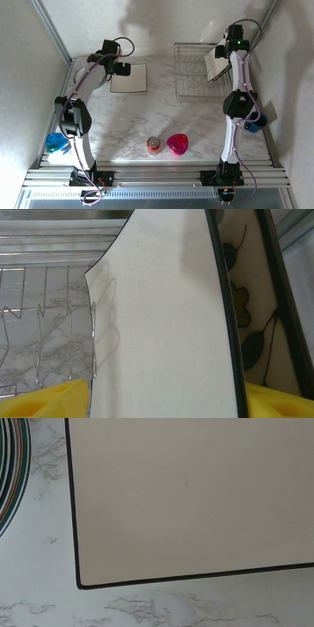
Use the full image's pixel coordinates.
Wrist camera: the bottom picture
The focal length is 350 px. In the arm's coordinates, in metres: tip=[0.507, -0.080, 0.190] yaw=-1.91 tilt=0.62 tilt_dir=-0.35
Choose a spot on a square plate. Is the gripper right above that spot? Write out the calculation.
Square plate: pixel (211, 432)
Where the gripper would land: (169, 546)
Offset right in the picture ~ 0.033 m
Offset up in the picture ~ 0.089 m
Picture right, in the arm's axes = (cos(yaw), sin(yaw)) = (cos(-1.91), sin(-1.91)) = (-0.333, -0.943)
Picture up, in the arm's axes = (-sin(yaw), cos(yaw)) = (0.943, -0.333)
Move = offset right * picture right + offset up * picture up = 0.033 * (-0.333, -0.943) + 0.089 * (0.943, -0.333) = (0.073, -0.061) m
Goal = tip + move = (0.507, -0.080) + (0.073, -0.061) = (0.580, -0.141) m
Distance to move = sqrt(0.073**2 + (-0.061)**2) = 0.095 m
Lined up (within 0.02 m)? 0.095 >= 0.02, so no
